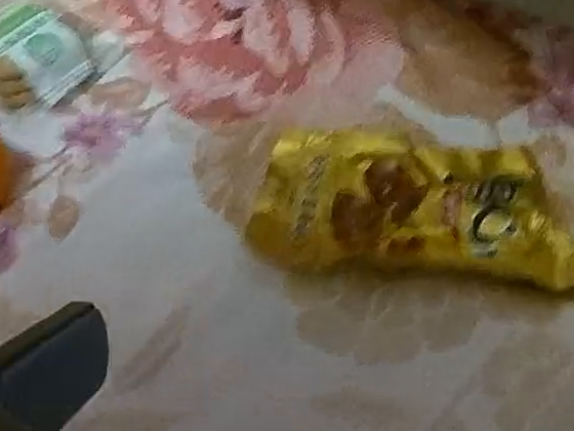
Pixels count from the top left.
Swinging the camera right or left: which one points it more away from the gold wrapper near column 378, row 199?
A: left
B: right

A

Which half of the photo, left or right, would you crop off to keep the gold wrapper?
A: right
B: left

B

